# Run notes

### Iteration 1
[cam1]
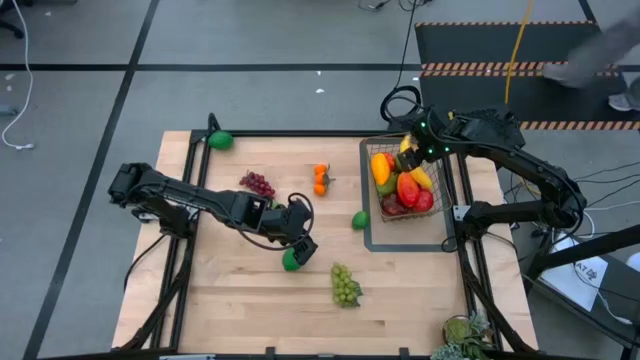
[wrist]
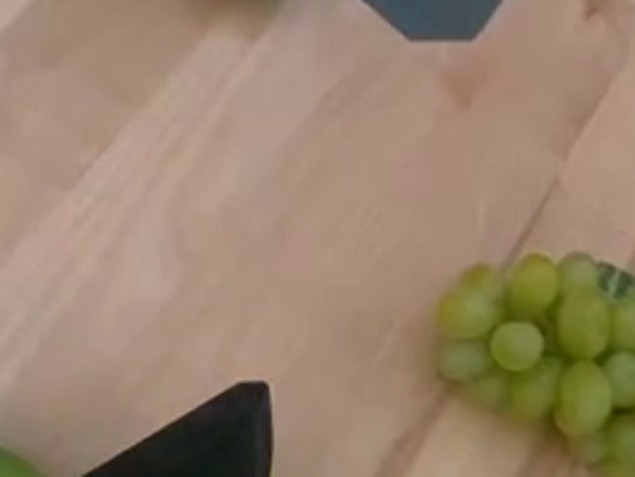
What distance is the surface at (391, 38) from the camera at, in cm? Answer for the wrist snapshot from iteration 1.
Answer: 31.5cm

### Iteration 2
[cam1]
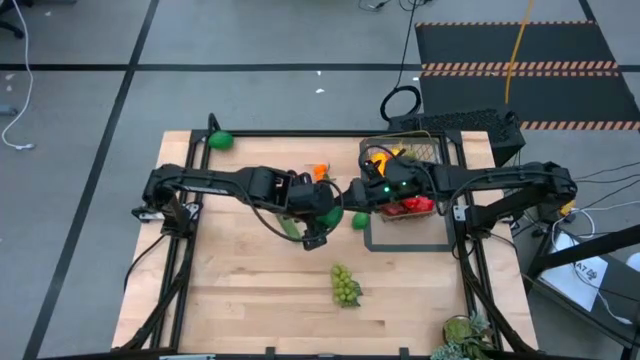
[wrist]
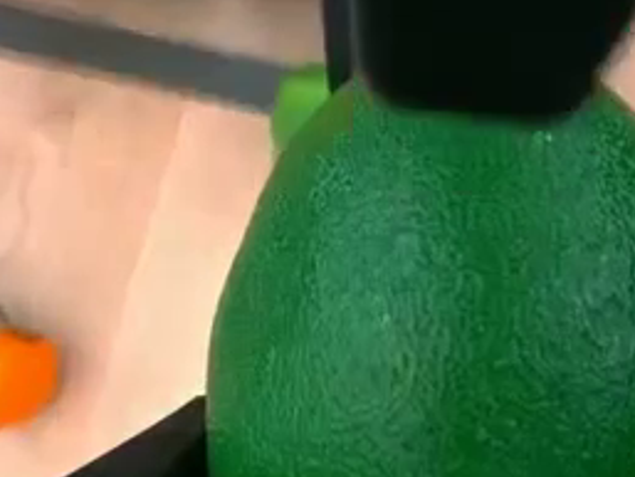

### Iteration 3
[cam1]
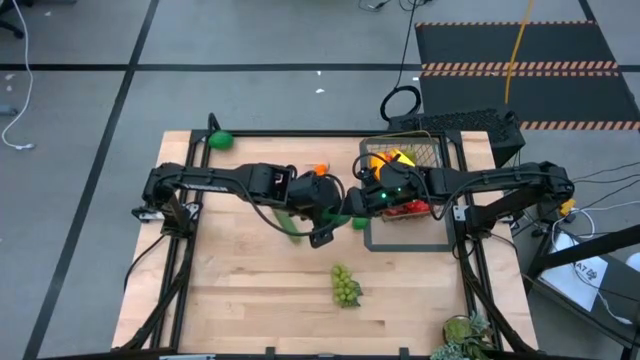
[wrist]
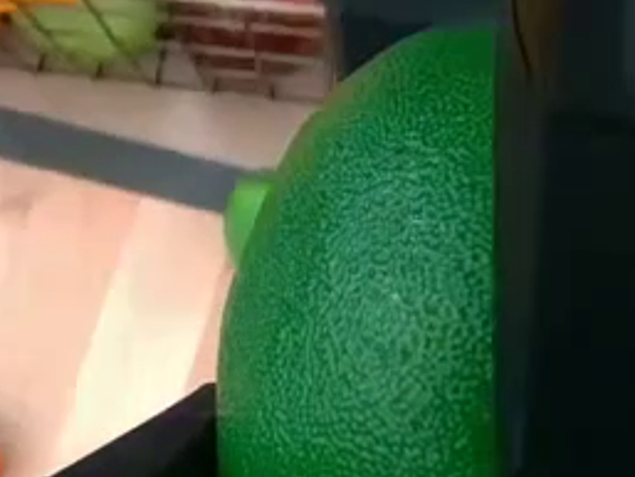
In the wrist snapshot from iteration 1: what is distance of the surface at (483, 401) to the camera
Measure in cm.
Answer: 28.2cm
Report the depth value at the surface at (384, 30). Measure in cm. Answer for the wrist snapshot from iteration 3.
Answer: 13.4cm
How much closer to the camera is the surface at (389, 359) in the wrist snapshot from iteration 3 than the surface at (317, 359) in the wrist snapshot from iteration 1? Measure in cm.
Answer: 20.7cm
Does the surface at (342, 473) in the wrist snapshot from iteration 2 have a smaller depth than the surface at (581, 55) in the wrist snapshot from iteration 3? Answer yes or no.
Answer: no
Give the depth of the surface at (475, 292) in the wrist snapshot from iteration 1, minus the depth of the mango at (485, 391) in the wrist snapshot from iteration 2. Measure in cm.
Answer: 19.4cm
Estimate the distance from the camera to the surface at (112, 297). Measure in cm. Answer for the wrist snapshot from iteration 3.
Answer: 37.1cm
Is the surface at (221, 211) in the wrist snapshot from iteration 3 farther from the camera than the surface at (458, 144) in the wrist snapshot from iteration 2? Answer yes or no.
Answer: yes
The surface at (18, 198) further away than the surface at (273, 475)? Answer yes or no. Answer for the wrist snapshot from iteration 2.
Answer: yes
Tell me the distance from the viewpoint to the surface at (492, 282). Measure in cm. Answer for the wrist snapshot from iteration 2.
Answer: 7.1cm
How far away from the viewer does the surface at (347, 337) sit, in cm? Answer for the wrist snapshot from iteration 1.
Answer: 28.3cm
